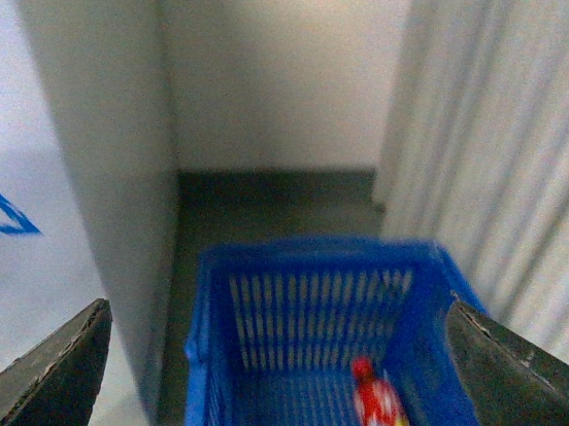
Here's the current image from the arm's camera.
how much to nudge the hand left or right for the blue basket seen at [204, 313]
Tell me briefly.
2.0 in left, approximately.
How far in front of the end effector tip, along its axis, is the blue basket? Tell me briefly.
10.9 in along the approach axis.
